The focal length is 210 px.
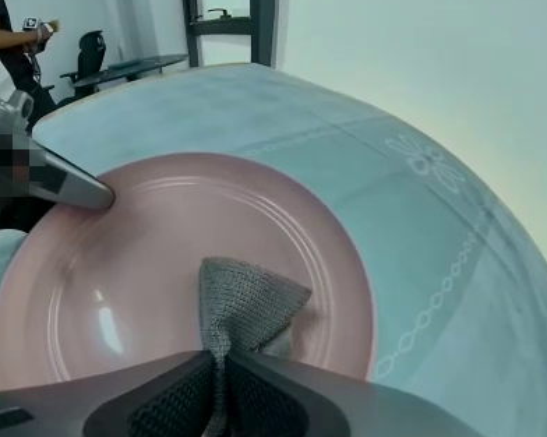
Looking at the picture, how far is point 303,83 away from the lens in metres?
0.552

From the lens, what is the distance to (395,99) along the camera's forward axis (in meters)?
0.723

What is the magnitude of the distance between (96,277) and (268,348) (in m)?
0.142

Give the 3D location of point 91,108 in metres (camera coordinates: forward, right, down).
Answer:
(0.381, -0.432, -0.300)

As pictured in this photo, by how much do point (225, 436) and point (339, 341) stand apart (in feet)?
0.281

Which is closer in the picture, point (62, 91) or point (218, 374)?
point (218, 374)

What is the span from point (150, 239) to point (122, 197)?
5.2cm

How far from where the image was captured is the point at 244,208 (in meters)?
0.185

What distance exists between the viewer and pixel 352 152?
11.87 inches

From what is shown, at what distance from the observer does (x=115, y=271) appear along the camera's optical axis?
133 millimetres

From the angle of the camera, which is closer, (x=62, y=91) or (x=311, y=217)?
(x=311, y=217)

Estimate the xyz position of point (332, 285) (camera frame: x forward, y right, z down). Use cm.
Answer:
(14.1, 4.1, 4.4)

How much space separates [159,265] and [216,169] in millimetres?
101

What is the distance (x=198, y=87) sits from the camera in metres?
0.460

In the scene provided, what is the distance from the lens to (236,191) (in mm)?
190

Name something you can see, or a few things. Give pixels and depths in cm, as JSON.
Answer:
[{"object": "grey cloth", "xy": [247, 295], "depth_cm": 11.1}, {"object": "pink plate", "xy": [123, 270], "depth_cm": 13.6}]

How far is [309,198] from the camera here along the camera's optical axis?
0.176m

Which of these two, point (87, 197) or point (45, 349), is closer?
point (45, 349)
